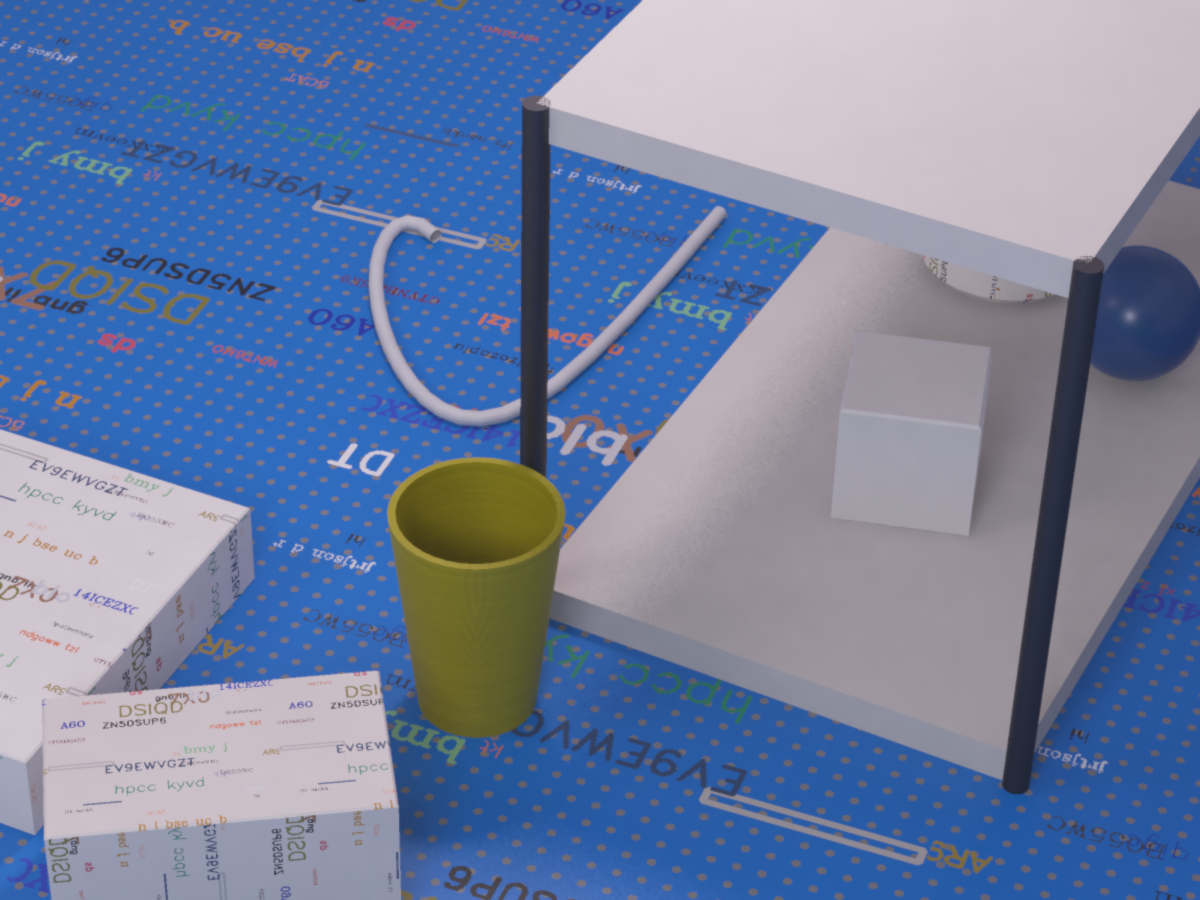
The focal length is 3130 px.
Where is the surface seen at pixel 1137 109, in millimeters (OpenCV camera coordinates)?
(194, -123, 1126)

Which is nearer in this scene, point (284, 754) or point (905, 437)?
point (284, 754)

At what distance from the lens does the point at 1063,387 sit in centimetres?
107.4

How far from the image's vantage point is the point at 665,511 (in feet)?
4.256

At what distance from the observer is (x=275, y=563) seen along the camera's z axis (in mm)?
1290

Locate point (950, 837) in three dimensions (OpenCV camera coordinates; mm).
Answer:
(131, 145, 1172)

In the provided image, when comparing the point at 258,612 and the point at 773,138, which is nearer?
the point at 773,138

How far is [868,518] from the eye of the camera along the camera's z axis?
50.83 inches

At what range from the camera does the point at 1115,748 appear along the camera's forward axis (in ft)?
3.977

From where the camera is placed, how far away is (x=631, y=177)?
152.7cm

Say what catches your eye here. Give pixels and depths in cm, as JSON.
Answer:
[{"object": "cup", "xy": [476, 606], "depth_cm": 115.8}]

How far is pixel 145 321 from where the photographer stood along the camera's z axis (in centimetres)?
142.3

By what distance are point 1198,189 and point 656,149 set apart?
0.475 metres

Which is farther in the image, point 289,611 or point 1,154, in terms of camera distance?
point 1,154

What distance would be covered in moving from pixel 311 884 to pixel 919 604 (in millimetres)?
292

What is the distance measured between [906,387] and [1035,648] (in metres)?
0.165

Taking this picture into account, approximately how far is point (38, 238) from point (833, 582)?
444mm

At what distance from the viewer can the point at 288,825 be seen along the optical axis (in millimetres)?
1078
